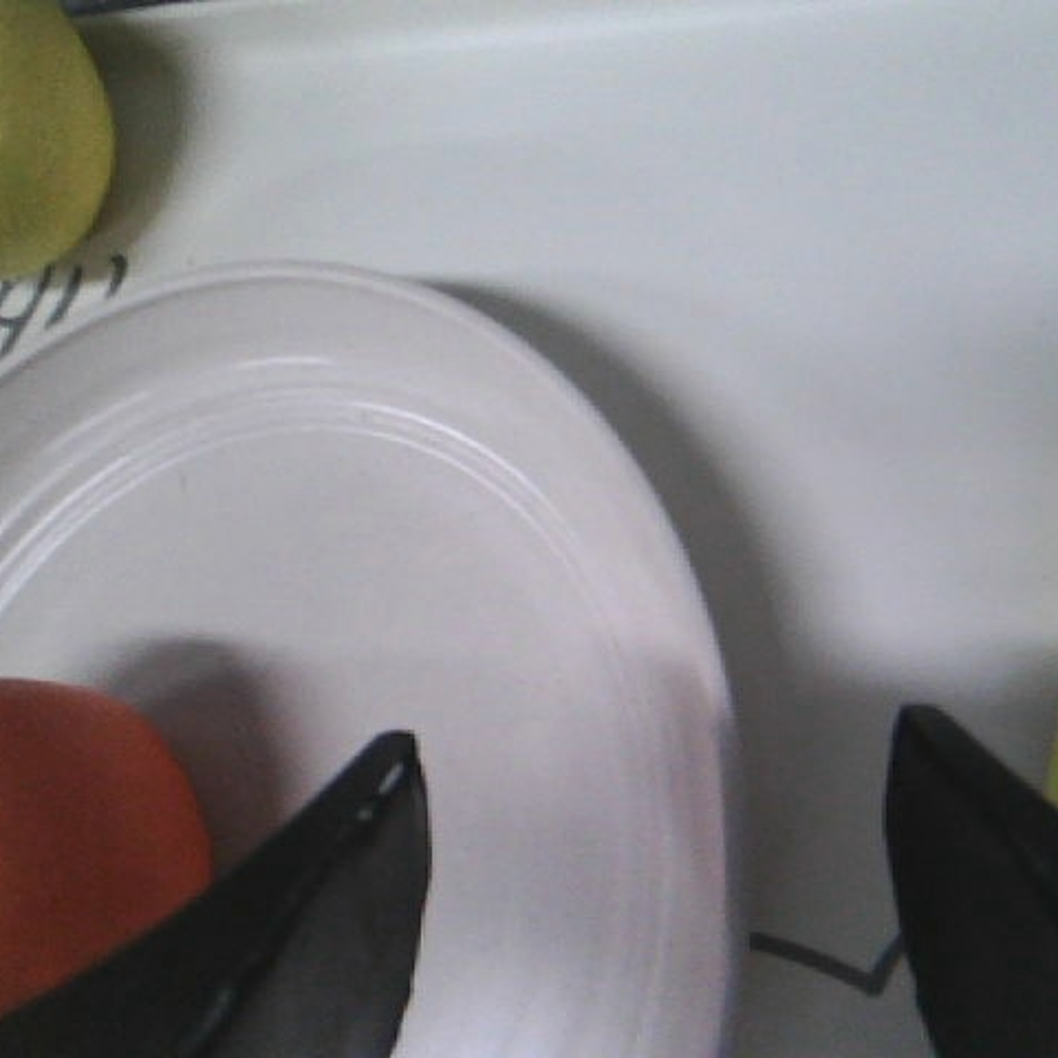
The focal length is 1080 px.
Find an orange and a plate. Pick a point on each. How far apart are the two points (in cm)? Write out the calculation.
Orange: pixel (78, 838), depth ~ 15.0 cm
Plate: pixel (285, 505), depth ~ 20.8 cm
Gap in the image plane ~ 4.6 cm
Depth gap = 20.8 - 15.0 = 5.8 cm
Straight-line distance = sqrt(gap in the image plane**2 + depth gap**2) = sqrt(4.6**2 + 5.8**2) = 7.4 cm
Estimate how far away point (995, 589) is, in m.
0.16
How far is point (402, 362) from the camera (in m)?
0.21
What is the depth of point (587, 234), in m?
0.20
